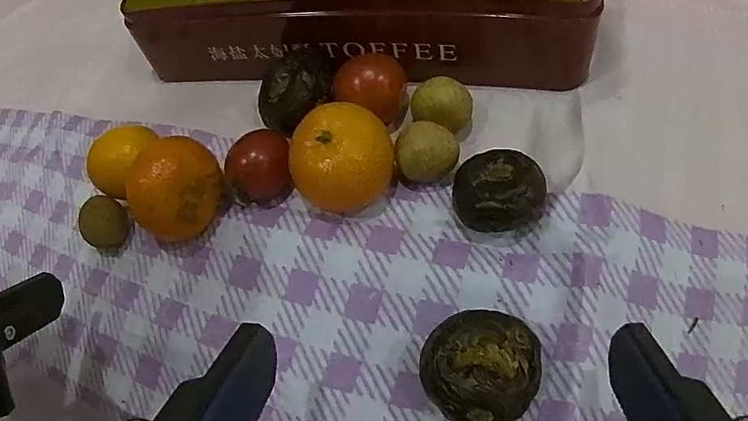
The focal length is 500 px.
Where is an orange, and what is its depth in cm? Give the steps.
Position in the image: (341, 146)
Edges: (341, 102), (341, 213)
Size in pixels = 213 − 102 = 111 px
Real size ≈ 4.1 cm
Depth = focal length × real size / size in pixels = 500 × 4.1 / 111 = 18.5 cm
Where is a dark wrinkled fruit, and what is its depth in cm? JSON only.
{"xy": [479, 363], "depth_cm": 14.5}
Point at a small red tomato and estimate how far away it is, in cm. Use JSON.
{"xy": [255, 168], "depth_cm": 18.5}
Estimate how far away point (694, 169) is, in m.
0.195
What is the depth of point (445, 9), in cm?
18.5
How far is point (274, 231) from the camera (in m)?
0.191
